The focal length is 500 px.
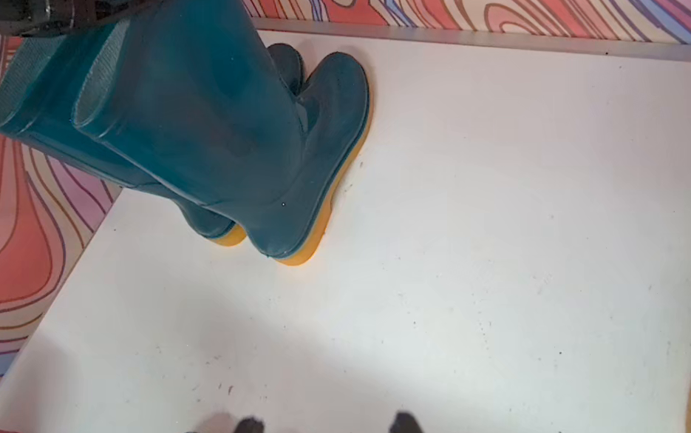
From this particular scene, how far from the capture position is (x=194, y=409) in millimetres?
493

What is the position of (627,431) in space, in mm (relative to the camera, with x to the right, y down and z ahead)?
(189, 133, 360)

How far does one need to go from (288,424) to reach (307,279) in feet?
0.40

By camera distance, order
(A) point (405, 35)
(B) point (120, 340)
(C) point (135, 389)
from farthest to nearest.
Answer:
(A) point (405, 35)
(B) point (120, 340)
(C) point (135, 389)

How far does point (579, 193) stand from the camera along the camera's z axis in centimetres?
43.8

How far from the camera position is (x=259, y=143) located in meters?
0.42

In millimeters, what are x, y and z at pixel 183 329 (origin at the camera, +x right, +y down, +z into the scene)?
(-174, 110, 538)

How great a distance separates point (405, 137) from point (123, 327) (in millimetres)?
375

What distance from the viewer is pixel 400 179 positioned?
1.683 ft

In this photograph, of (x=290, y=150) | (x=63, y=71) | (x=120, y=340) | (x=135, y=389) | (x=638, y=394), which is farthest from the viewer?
(x=120, y=340)

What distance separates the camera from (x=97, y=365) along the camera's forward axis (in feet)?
1.84

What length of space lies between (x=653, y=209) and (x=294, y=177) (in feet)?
1.01

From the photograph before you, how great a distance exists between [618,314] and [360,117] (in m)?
0.29

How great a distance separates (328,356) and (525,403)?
6.56 inches

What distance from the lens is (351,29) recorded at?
2.153 feet

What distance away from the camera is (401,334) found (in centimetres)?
44.6

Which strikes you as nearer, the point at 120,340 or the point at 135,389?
the point at 135,389

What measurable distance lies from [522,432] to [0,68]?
2.155 feet

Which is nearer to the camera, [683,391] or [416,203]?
[683,391]

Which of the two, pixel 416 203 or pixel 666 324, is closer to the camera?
pixel 666 324

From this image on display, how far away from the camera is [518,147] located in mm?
477

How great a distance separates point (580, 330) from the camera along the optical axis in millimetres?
396

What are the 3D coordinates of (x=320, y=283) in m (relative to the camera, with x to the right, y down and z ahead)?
(-0.027, 0.059, 0.498)
